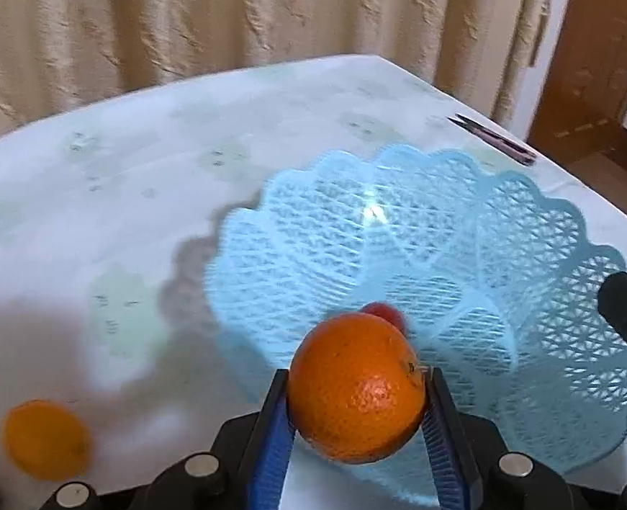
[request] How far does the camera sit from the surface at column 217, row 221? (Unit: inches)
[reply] 11.7 in
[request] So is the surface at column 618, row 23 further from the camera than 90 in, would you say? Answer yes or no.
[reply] no
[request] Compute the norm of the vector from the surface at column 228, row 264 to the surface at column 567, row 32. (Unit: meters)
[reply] 1.538 m
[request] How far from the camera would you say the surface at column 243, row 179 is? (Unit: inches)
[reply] 13.1 in
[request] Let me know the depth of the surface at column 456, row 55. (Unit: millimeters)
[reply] 839 mm
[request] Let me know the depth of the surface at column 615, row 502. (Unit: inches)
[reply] 2.3 in
